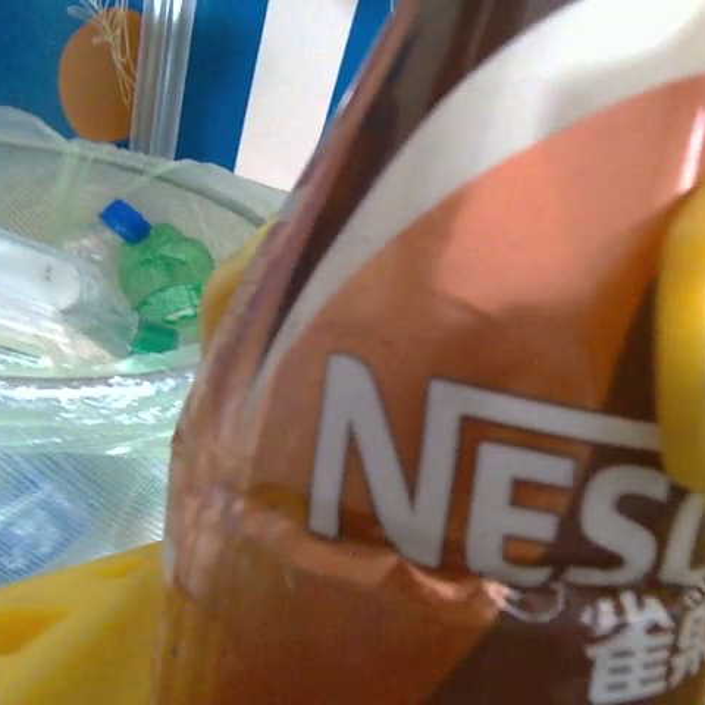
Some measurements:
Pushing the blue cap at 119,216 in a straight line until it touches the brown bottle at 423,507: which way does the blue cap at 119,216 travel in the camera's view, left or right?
right
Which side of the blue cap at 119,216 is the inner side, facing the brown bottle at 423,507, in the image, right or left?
right
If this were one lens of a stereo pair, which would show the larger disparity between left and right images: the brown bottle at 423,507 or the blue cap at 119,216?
the brown bottle
